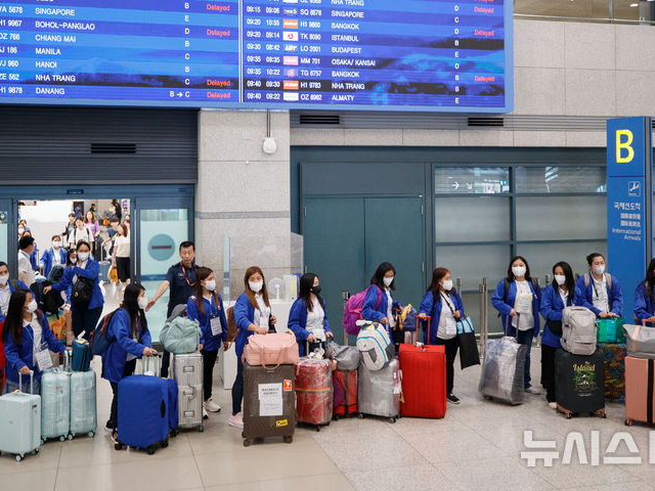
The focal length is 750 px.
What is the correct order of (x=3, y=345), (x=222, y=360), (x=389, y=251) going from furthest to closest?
(x=389, y=251) > (x=222, y=360) > (x=3, y=345)

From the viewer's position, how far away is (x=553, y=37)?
36.0 feet

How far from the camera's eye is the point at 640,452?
6.08m

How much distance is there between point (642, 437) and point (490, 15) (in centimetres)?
619

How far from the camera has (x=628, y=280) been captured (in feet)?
30.4

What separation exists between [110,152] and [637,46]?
783 cm

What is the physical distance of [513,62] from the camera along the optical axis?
10.6 meters

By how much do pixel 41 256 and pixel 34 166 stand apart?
1365 mm

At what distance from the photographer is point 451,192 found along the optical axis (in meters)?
11.0

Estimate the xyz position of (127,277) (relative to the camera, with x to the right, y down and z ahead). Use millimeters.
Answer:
(-2691, 434, 10152)

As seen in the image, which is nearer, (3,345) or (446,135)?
(3,345)

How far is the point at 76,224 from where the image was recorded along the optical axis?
10.0m

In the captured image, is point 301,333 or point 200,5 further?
point 200,5

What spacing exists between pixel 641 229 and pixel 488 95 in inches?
111

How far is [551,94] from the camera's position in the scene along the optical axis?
36.3 feet

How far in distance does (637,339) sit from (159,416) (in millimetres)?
4226

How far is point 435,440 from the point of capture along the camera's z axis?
6481mm

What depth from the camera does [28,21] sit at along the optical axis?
8866 millimetres

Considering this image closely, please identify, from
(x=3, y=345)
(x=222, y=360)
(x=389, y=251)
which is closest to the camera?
(x=3, y=345)

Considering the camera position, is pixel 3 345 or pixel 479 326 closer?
pixel 3 345

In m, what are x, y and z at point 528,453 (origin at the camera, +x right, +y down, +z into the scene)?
(1.62, 1.68, 6.08)

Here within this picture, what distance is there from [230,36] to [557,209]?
18.0 ft

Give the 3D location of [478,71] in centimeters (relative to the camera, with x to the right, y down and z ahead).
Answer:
(207, -240, 1034)
